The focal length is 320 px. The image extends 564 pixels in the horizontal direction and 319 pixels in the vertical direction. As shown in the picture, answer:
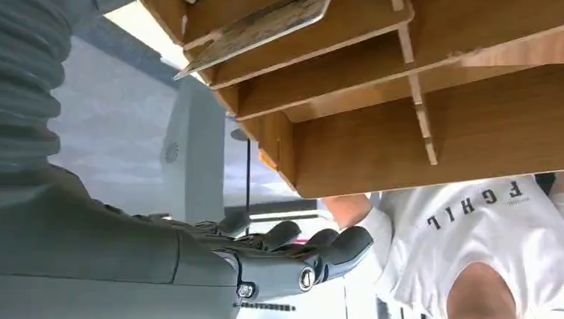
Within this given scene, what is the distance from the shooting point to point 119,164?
9.657ft

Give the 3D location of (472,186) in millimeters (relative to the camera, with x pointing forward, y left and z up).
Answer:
(691, -409, -59)

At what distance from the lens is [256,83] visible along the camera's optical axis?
0.19m

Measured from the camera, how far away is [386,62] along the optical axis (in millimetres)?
149

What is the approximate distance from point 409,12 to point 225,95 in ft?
0.33

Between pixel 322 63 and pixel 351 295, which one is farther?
pixel 351 295

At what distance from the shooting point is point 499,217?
2.172 feet

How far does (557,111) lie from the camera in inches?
6.93

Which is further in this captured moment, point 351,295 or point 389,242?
point 351,295

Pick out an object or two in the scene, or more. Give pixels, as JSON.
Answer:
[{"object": "card", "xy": [268, 21]}]

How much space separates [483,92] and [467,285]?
0.58 m

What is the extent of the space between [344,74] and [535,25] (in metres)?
0.07

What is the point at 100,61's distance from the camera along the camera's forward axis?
144.5 centimetres

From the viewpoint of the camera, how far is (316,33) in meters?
0.14

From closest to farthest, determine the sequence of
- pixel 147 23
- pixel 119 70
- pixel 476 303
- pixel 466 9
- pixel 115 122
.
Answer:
pixel 466 9 → pixel 147 23 → pixel 476 303 → pixel 119 70 → pixel 115 122

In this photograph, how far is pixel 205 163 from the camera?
1.25 m

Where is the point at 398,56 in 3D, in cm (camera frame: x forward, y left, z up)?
(14.7, -5.3, 4.7)

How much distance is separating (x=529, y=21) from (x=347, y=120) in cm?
11.9
